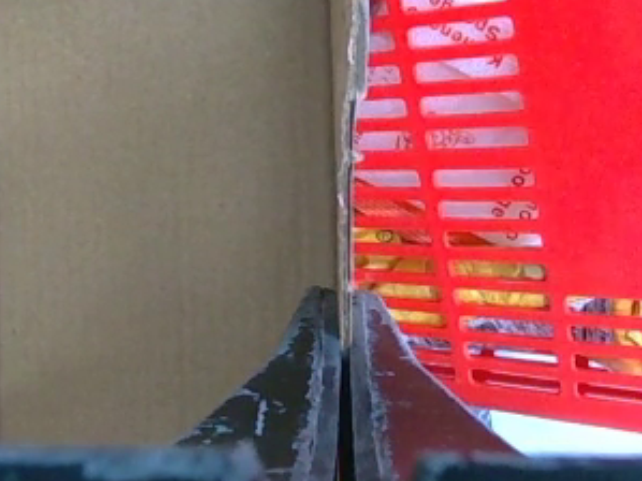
[request] From the viewpoint of this shot, is the spot at <370, 351> under 50mm away? (Y/N)
[reply] N.
[request] How far back from the lens is the spot at <381, 310> in mm? Answer in a sentence.
[reply] I'd say 132mm.
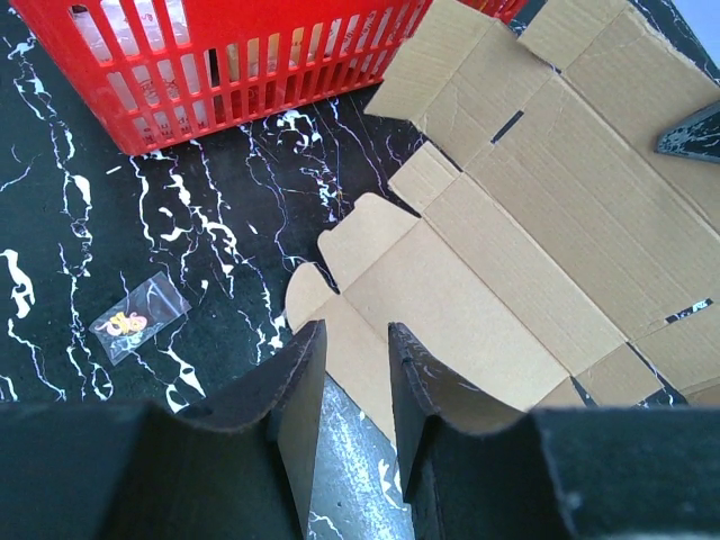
[request] From the viewpoint of this shot, is the spot at <11, 156> under 600mm away? (Y/N)
[reply] Y.
[request] How far back from the lens is the spot at <215, 302> in mm? Answer in a sentence.
[reply] I'd say 335mm.
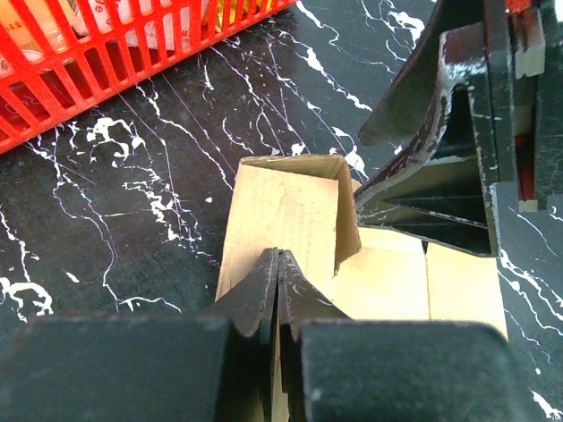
[request] From the viewpoint of this shot, is the spot at <528, 160> under 80mm away? (Y/N)
[reply] N.
[request] How far back from the lens is the spot at <199, 184> in mm? Answer in a sentence.
[reply] I'd say 260mm.
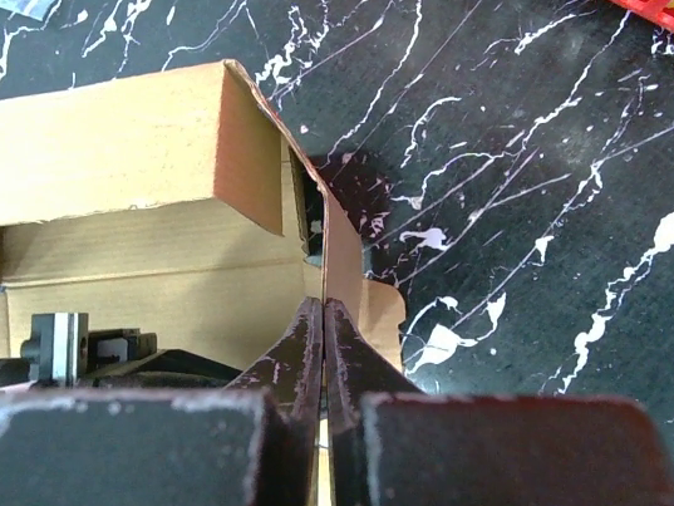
[request] From the viewpoint of this shot, is the spot at <149, 319> under 170mm away? (Y/N)
[reply] N.
[request] How far back from the lens is the spot at <663, 192> in mm? Answer in a sentence.
[reply] I'd say 200mm.
